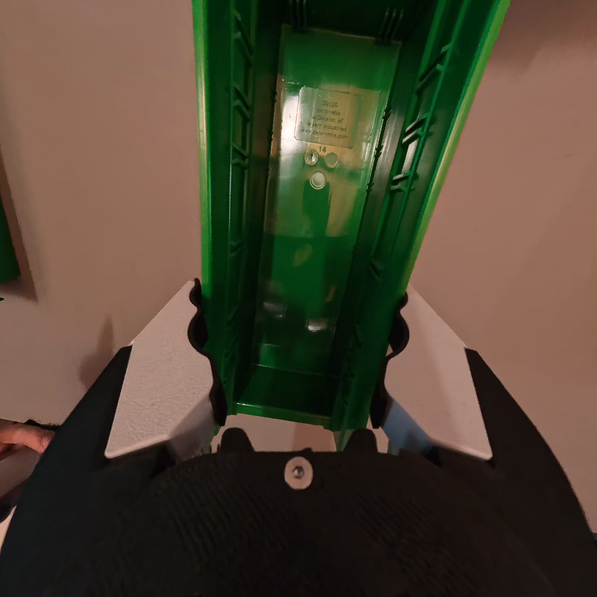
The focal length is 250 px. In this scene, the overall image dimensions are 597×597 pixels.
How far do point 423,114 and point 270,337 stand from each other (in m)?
0.175

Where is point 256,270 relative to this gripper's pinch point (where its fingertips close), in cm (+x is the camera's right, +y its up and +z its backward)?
(-3.2, 0.7, -3.9)

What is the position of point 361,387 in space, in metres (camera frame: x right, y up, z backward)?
(0.037, -0.052, -0.146)

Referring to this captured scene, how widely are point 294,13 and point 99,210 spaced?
24.2 cm

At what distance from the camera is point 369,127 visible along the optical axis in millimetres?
161

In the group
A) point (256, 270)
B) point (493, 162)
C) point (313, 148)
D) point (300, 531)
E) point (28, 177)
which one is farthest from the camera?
point (28, 177)

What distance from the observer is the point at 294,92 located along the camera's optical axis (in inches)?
6.18

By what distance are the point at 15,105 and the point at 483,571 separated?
1.323ft

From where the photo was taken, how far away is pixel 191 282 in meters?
0.120

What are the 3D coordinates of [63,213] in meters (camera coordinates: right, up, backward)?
(-0.244, 0.089, -0.260)

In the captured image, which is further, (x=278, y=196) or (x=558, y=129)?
(x=558, y=129)

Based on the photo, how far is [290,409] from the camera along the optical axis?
0.200 m

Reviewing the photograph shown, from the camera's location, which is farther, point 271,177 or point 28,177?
point 28,177

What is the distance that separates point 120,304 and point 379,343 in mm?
303

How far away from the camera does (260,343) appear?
0.219 metres

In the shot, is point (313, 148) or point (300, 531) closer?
point (300, 531)

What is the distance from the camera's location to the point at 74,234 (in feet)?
0.880

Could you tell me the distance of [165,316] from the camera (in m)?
0.098

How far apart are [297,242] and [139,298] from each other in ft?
0.711

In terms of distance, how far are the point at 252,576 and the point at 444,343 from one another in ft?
0.263

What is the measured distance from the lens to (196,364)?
7.8 centimetres

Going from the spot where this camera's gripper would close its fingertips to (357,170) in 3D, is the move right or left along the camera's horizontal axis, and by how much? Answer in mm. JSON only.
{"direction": "right", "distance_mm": 40}

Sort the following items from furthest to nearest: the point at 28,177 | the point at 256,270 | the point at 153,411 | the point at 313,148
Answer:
1. the point at 28,177
2. the point at 256,270
3. the point at 313,148
4. the point at 153,411

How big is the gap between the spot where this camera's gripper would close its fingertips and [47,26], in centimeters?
29.4

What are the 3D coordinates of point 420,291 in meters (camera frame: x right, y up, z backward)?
(0.130, 0.007, -0.266)

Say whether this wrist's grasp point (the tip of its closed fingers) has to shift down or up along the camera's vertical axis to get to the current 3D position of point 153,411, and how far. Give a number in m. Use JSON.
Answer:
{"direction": "down", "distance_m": 0.044}

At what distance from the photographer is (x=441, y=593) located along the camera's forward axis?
0.037 meters
